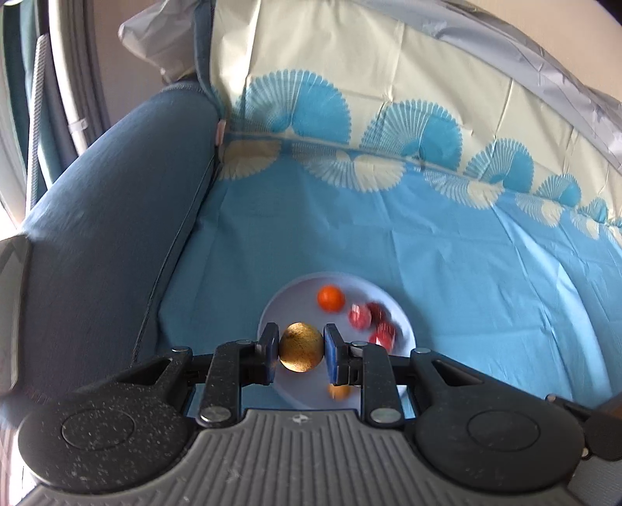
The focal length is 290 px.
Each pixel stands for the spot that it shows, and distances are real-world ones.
<question>Please determine how far apart point (123, 83) and point (195, 160) are. Reply in plain English.</question>
<answer>Roughly 568 millimetres in a straight line.</answer>
<question>Find the distance between point (289, 59) and the camera. Reply in plain English.</question>
<answer>Maybe 494 millimetres.</answer>
<question>Which one's nearer, point (195, 160) or point (178, 271)? Reply in plain English.</question>
<answer>Point (178, 271) is nearer the lens.</answer>
<question>What's the depth to point (256, 152)? Reply in plain English.</question>
<answer>Roughly 614 millimetres.</answer>
<question>If I'm looking through this camera, how far away is point (123, 83)? Reply in plain English.</question>
<answer>654 millimetres from the camera.</answer>
<question>Range to point (460, 271)? Reply in plain English.</question>
<answer>Estimated at 462 millimetres.</answer>
<question>What is the distance between point (244, 60) and point (460, 271), measured point to point? Reply in plain English.</question>
<answer>They're about 591 millimetres apart.</answer>
